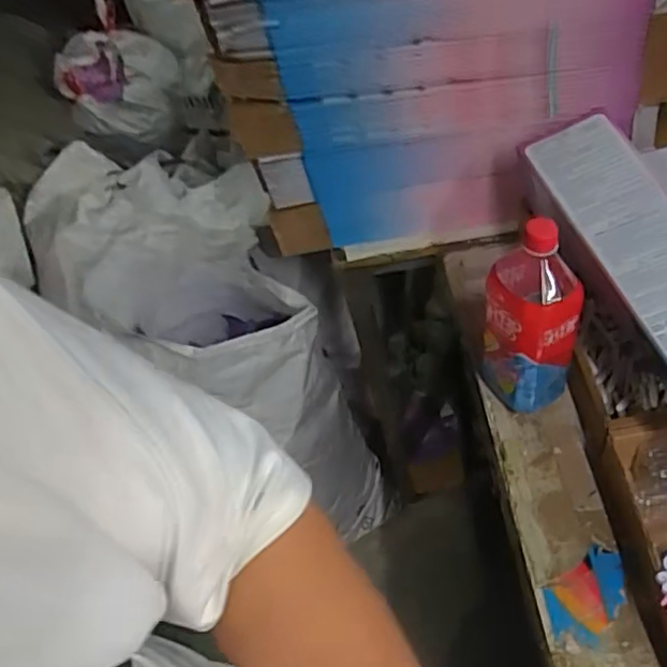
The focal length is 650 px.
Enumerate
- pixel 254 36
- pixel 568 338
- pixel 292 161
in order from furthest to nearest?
pixel 292 161
pixel 254 36
pixel 568 338

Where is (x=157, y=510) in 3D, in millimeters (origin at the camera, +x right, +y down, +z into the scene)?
(-63, 70, 265)

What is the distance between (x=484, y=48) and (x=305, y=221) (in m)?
0.306

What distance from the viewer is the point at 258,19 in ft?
2.377

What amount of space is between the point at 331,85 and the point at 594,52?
0.314 metres

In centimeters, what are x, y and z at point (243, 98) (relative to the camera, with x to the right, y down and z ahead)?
(-8.1, -24.6, 80.4)

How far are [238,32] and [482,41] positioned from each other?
25.2 centimetres

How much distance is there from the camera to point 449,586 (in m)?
1.372

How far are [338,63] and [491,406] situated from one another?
0.399 m

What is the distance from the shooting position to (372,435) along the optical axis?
55.36 inches

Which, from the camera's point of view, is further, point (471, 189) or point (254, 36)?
point (471, 189)

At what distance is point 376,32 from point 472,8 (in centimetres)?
10.6

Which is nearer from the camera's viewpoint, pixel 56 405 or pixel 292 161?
pixel 56 405

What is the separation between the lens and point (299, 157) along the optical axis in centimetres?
84.7

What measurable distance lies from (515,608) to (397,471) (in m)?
0.394

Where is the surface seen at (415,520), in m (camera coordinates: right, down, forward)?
(0.192, 0.433, 1.442)

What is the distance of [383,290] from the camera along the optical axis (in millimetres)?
1289

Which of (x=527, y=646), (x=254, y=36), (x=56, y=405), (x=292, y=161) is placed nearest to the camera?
(x=56, y=405)

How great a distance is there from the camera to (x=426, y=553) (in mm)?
1419

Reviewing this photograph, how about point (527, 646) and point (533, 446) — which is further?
point (527, 646)

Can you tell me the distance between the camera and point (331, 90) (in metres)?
0.787

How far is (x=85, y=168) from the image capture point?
4.416 ft

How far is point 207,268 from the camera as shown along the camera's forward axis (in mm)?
1271
